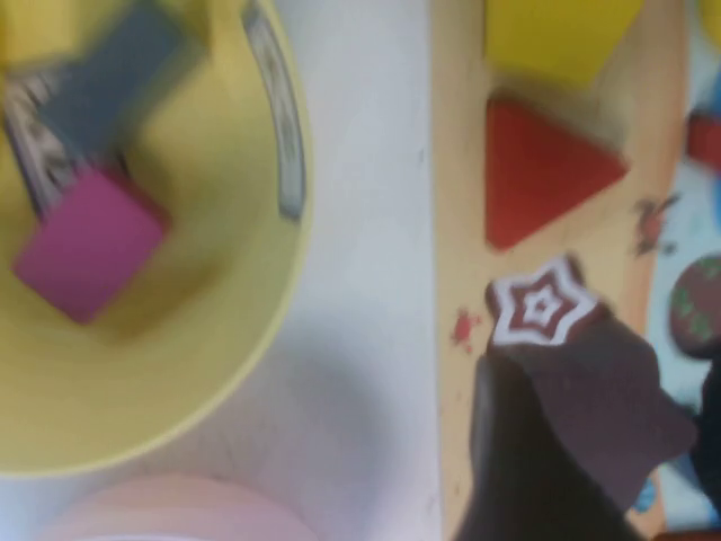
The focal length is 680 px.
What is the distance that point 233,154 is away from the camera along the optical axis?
171mm

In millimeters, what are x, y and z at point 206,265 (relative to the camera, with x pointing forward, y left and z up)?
(178, 38, 3)

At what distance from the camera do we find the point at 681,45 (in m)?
0.173

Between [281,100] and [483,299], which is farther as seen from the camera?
[483,299]

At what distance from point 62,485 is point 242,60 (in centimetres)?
13.1

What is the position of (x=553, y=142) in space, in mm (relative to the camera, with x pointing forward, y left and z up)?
(175, -52, 35)

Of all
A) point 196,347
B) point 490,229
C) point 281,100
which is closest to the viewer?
point 281,100

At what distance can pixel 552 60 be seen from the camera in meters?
0.168

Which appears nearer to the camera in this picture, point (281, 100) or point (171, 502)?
point (281, 100)

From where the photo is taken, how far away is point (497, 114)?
0.570 feet

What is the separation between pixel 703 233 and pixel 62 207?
167mm

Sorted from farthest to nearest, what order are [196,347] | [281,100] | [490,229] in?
[490,229], [196,347], [281,100]

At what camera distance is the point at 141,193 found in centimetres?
17.0

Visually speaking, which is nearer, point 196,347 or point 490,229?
point 196,347

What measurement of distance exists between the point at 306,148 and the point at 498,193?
6.9 cm

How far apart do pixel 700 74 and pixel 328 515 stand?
0.160 m

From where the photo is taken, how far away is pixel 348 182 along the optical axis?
7.11 inches

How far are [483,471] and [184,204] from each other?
121 mm

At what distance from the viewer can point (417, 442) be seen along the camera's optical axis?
7.97 inches

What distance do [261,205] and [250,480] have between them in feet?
0.279

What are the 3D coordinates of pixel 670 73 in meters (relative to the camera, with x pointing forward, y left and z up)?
(0.175, -0.081, 0.052)

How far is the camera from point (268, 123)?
161mm

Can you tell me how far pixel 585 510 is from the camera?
6.8 centimetres
